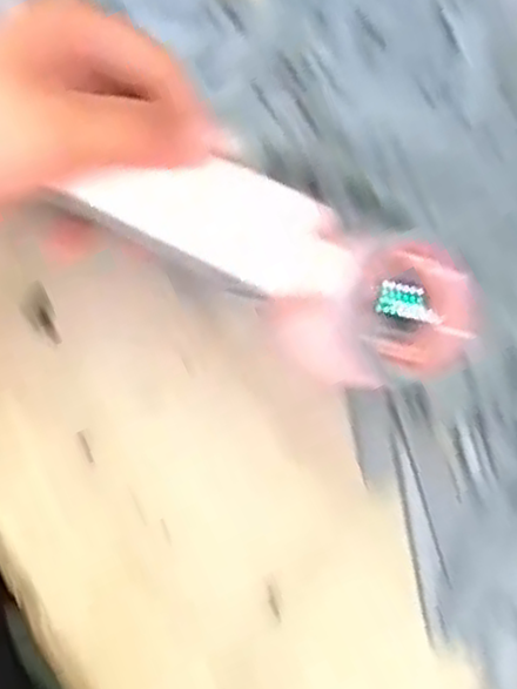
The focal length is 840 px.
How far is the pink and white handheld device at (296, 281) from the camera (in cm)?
31.8
